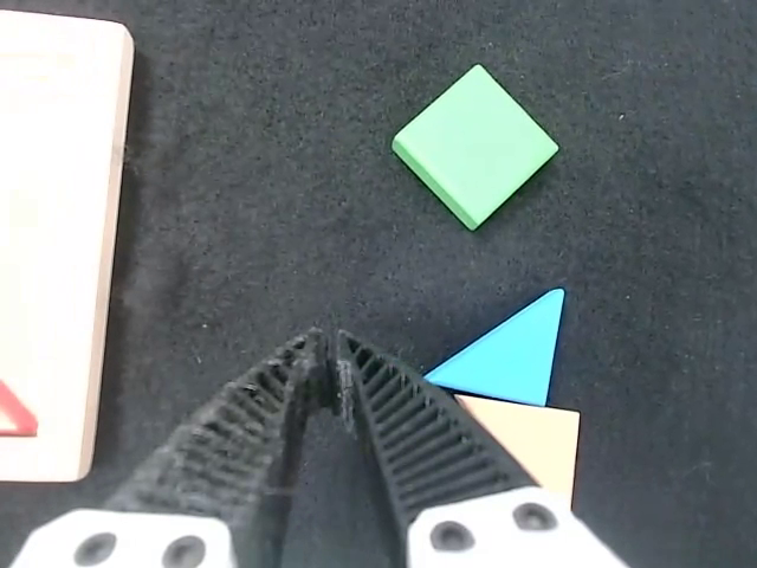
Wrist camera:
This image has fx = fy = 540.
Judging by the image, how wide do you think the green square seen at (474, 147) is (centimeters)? 3.7
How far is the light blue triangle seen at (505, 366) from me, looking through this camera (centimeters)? 15.1
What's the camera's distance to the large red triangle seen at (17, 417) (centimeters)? 13.6
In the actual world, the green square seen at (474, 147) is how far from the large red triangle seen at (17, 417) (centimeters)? 14.2
